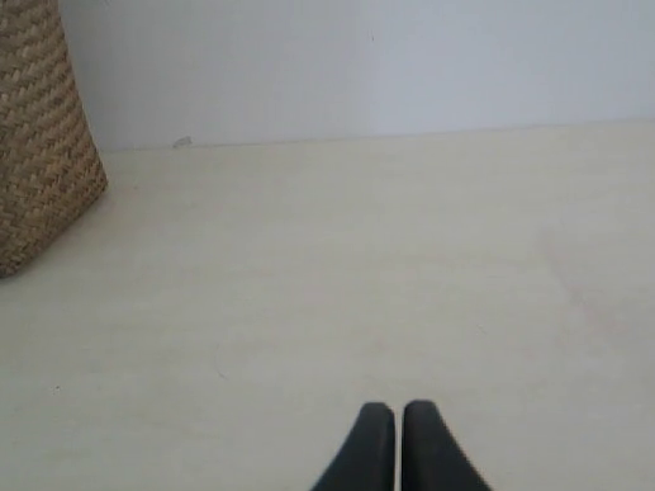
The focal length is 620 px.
**left or right of the gripper, the basket located at (38, 140)?**
left

**Robot self-check: advance 89cm in gripper direction; still short of the basket located at (38, 140)? True or false?**
false

